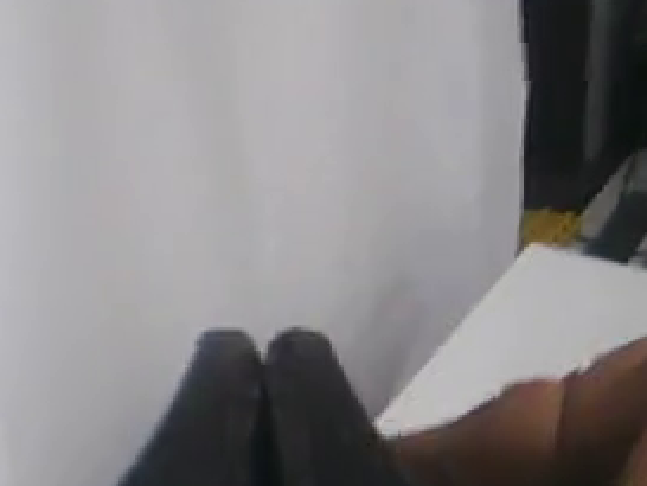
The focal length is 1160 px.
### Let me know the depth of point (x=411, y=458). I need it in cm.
about 42.5 centimetres

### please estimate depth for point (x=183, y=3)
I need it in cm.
about 60.9 centimetres

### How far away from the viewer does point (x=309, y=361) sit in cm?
about 10.9 centimetres

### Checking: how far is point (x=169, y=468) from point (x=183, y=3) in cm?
about 54.3 centimetres

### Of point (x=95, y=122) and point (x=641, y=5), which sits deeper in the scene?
point (x=641, y=5)

